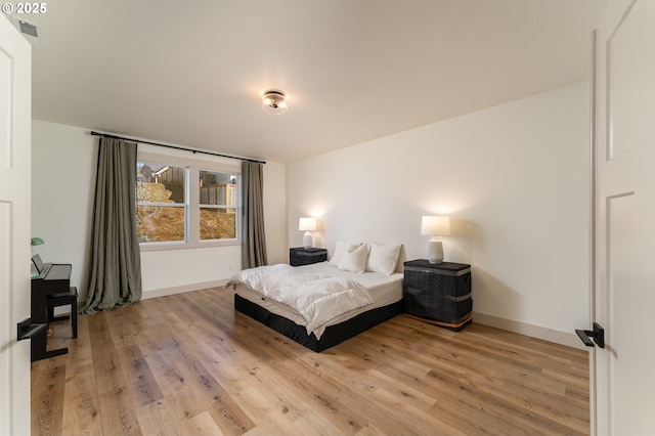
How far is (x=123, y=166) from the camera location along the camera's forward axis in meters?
4.05

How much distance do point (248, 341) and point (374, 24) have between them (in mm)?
3055

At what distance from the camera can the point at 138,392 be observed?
6.46 ft

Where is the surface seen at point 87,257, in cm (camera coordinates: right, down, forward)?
(-352, 58, 388)

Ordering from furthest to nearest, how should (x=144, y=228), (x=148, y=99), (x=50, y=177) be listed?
1. (x=144, y=228)
2. (x=50, y=177)
3. (x=148, y=99)

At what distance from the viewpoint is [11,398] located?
0.93 meters

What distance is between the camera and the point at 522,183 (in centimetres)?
295

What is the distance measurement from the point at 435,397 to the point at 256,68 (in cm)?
297

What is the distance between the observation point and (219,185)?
531cm

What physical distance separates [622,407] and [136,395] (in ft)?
8.72

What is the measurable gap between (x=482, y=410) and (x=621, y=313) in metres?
1.36

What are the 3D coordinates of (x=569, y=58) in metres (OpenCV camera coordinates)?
(2.01, -1.32, 2.19)

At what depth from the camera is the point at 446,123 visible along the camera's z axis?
3521mm

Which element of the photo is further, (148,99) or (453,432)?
(148,99)

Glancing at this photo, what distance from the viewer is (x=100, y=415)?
1.74 metres

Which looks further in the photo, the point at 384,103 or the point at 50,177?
the point at 50,177

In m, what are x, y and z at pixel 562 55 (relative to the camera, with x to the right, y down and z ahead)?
(1.91, -1.32, 2.15)

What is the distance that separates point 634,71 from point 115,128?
506 centimetres

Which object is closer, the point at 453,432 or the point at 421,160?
the point at 453,432

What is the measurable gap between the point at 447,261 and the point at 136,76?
3.98m

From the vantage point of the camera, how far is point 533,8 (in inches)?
65.8

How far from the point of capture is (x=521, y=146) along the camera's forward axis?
295 cm

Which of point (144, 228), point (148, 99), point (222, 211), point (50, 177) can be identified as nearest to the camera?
point (148, 99)
